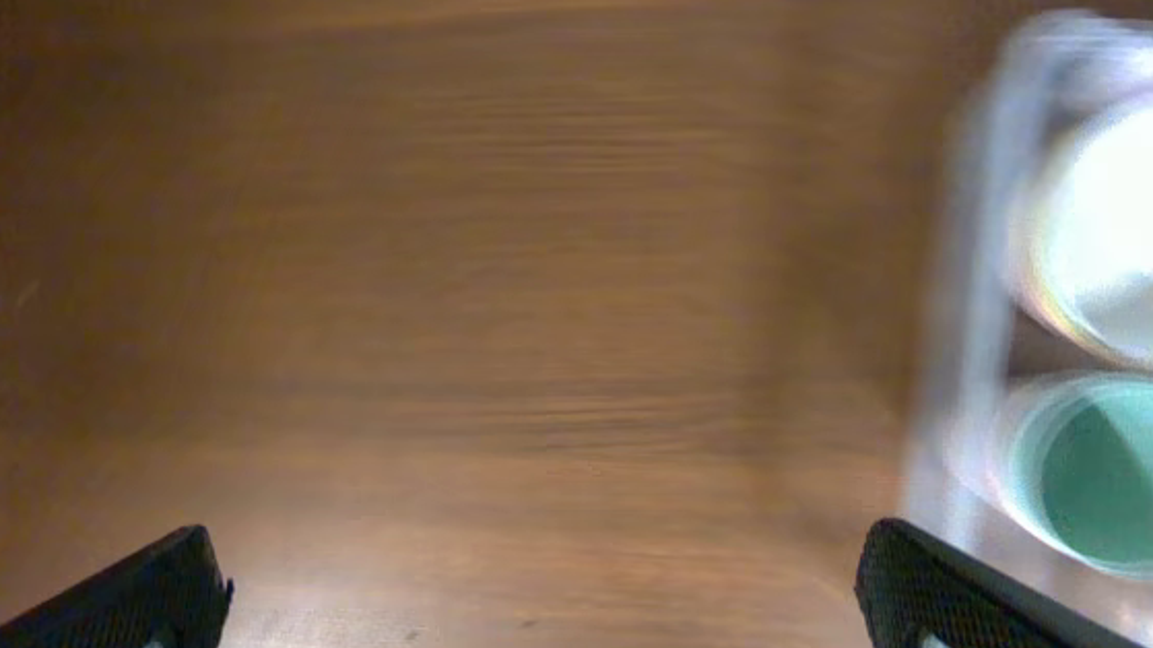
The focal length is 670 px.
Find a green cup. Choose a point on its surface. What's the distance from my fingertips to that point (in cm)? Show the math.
Where the fingertips would meet: at (542, 559), depth ≈ 9.5 cm
Green cup: at (1108, 452), depth ≈ 28.9 cm
Ahead = object depth - fingertip depth = 28.9 - 9.5 = 19.4 cm
Right of the fingertips ≈ 24.5 cm
Down from the fingertips ≈ 2.3 cm
Straight-line distance = sqrt(ahead^2 + right^2 + down^2) = sqrt(19.4^2 + 24.5^2 + 2.3^2) = 31.3 cm
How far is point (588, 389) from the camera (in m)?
0.408
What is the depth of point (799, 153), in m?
0.389
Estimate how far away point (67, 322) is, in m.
0.475
